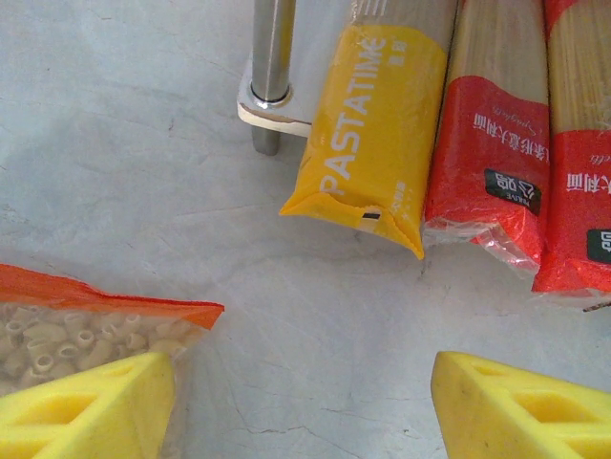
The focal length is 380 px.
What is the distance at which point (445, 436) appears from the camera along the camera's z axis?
8.5cm

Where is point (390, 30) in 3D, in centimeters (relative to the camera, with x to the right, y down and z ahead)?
(6.2, -13.6, 25.2)

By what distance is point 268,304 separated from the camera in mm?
270

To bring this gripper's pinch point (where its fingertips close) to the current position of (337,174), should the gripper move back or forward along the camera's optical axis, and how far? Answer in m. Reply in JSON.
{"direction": "forward", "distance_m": 0.111}

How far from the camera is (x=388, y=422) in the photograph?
252 millimetres

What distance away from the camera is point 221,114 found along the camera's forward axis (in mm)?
323

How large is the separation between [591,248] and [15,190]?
1.277 feet

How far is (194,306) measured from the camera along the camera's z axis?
0.769 feet

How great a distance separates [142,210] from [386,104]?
191 millimetres

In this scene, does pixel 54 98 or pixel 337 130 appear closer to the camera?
pixel 337 130

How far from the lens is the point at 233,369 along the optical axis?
252mm

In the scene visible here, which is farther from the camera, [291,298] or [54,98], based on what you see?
[54,98]

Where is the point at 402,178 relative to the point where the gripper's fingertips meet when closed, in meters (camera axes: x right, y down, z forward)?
(0.056, -0.064, 0.117)

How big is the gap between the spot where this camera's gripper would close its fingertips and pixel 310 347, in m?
0.18

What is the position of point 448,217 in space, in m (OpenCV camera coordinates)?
(0.083, -0.007, 0.211)

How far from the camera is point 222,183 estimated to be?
0.985 ft

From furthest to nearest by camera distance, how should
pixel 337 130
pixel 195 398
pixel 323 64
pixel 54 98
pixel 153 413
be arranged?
pixel 54 98 → pixel 323 64 → pixel 195 398 → pixel 337 130 → pixel 153 413

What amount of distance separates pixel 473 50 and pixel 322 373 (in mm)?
244

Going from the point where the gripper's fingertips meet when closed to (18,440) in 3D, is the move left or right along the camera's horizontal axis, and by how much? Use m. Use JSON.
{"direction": "left", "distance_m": 0.044}

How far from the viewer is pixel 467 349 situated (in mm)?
276

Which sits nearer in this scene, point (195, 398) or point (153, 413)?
point (153, 413)

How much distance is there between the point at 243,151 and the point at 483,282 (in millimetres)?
221

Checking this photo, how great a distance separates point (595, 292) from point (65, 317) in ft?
1.01

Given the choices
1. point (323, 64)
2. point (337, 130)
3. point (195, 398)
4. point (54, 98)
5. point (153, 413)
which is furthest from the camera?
point (54, 98)

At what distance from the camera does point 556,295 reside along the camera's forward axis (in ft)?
0.75

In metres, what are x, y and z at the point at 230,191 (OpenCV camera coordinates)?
(-0.055, -0.031, 0.298)
